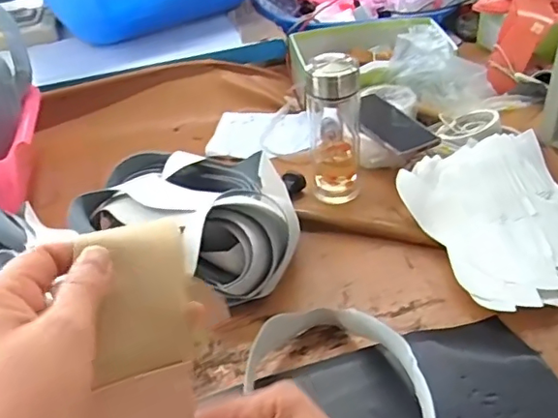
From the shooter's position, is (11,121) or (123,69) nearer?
(11,121)

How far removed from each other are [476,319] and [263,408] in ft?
1.200

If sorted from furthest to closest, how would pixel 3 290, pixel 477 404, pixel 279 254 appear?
pixel 279 254
pixel 477 404
pixel 3 290

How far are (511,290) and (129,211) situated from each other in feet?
1.463

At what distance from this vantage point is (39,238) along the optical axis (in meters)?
0.617

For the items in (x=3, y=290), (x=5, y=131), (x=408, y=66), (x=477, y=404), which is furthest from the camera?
(x=408, y=66)

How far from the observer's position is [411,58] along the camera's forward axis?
85.4cm

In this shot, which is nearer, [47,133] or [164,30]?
[47,133]

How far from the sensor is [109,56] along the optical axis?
3.314 feet

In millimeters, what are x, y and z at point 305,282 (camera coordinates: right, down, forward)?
(32, 86, 657)

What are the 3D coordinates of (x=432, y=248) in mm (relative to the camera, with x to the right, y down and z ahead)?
(188, 48, 660)

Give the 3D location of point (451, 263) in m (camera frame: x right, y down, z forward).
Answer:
(0.202, 0.064, 0.631)

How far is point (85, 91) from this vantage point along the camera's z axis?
968mm

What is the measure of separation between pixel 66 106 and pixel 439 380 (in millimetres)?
746

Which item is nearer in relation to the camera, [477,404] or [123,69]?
[477,404]

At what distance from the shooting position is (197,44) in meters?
1.033

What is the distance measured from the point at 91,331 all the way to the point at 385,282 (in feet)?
1.487

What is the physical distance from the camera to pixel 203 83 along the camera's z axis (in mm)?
1002

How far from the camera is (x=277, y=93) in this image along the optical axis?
1.023 meters

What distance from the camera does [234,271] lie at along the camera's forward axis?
61.3cm

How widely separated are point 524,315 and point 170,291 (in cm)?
44.0

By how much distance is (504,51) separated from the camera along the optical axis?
0.988 metres

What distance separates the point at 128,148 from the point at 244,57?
0.919 feet
